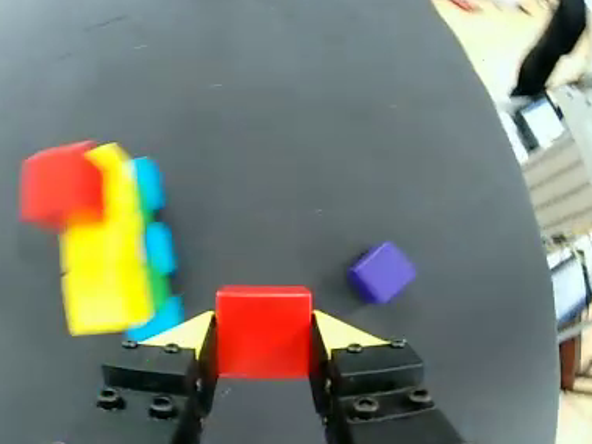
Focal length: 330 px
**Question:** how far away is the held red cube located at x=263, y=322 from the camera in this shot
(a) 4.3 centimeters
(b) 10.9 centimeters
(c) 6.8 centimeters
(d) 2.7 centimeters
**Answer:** (b)

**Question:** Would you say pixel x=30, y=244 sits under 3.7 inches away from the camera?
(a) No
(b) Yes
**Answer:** (a)

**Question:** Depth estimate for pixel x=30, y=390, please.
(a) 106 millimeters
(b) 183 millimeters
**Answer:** (b)

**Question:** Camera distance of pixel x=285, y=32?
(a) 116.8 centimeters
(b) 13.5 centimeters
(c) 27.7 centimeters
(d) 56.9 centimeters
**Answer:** (c)

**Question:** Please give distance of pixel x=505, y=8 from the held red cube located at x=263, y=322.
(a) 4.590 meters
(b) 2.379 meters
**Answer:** (b)

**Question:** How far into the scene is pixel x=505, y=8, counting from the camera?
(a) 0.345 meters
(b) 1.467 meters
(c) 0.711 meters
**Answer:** (b)

